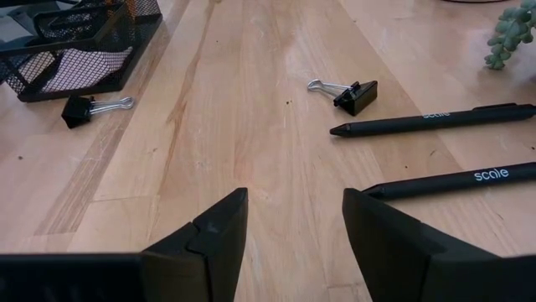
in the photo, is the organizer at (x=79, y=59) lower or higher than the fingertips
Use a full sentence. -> The organizer at (x=79, y=59) is higher in the photo.
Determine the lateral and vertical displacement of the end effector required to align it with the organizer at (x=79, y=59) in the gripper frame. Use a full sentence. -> The alignment correction needed for the organizer at (x=79, y=59) in the tool frame is 21.4 cm to the left and 4.8 cm up.
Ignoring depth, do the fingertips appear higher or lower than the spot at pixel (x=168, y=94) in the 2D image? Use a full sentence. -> In the 2D image, the fingertips appear lower than the spot at pixel (x=168, y=94).
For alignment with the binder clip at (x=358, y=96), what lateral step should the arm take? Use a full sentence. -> Seen from the wrist camera, the binder clip at (x=358, y=96) is offset from the fingertips by 5.6 cm to the right.
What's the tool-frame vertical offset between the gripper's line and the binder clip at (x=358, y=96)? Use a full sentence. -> The TCP, moving up or down in the tool frame to center on the binder clip at (x=358, y=96), needs to go 2.4 cm up.
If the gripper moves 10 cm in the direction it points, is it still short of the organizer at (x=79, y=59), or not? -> Yep.
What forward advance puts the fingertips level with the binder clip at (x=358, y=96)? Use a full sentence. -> The approach-axis offset between the TCP and the binder clip at (x=358, y=96) is 10.9 cm.
